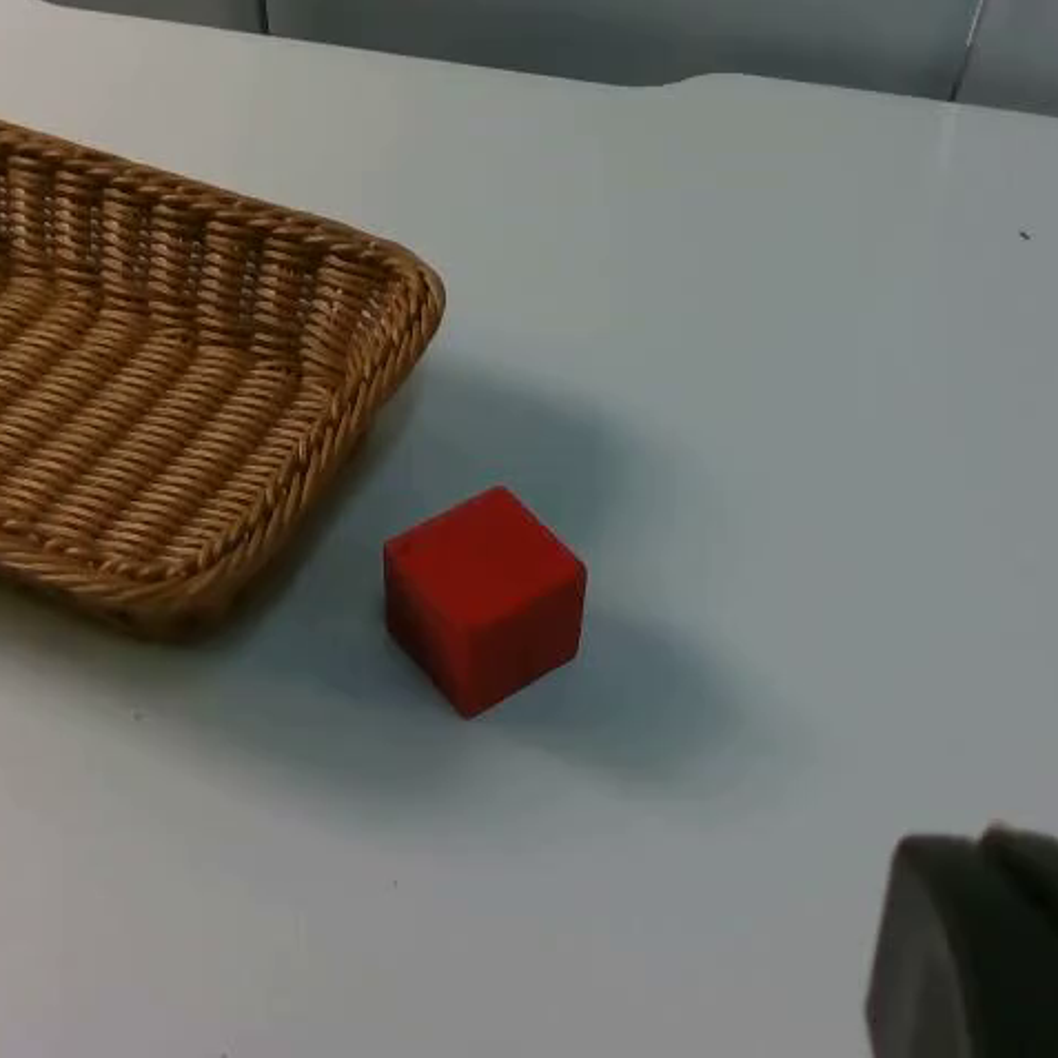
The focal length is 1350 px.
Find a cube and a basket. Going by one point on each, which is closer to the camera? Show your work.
Cube: pixel (484, 595), depth ≈ 44.0 cm
Basket: pixel (49, 393), depth ≈ 55.9 cm
Compare the depths: 44.0 < 55.9
Closer: cube
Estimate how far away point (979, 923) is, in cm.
10.0
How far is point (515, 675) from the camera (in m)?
0.467
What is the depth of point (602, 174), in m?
0.692
